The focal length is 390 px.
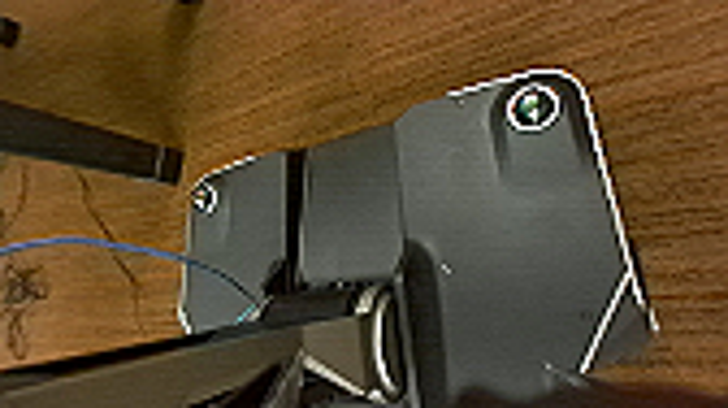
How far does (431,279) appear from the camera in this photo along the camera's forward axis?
1.512 ft

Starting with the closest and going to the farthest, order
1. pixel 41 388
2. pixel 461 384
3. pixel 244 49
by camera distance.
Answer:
pixel 41 388 < pixel 461 384 < pixel 244 49

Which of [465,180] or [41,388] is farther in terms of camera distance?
[465,180]

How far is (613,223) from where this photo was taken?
1.294 feet

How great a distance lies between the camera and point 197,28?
99.4 centimetres

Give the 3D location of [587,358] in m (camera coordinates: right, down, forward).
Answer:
(0.215, 0.149, 0.376)

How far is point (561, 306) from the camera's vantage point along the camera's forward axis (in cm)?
40.0

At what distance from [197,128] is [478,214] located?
73.7 cm

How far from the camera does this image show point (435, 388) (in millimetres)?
431

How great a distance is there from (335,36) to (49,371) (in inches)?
28.59

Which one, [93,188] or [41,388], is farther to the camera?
[93,188]

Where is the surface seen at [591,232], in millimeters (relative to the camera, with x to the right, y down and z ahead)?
(235, 29, 403)

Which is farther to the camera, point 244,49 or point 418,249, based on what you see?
point 244,49

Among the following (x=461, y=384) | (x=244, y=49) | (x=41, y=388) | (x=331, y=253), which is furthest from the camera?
(x=244, y=49)

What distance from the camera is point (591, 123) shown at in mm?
425

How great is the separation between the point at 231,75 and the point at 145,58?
400 mm

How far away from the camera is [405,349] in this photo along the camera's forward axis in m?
0.431

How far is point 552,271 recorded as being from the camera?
1.351ft

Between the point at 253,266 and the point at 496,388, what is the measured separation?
383 millimetres

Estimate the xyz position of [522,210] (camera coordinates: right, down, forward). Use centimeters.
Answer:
(17.8, 0.7, 43.8)

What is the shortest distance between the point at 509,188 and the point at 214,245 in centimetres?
48.3

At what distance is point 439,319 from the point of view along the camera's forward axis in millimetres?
447

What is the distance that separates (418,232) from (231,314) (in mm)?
336
